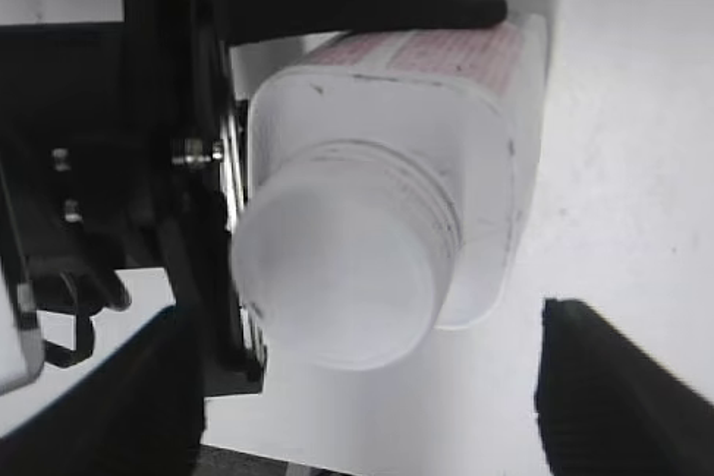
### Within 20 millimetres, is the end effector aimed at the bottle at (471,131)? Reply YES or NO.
NO

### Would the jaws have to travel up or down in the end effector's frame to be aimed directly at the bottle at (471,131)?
up

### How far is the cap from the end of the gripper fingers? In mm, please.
16

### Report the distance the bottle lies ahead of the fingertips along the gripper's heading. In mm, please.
27

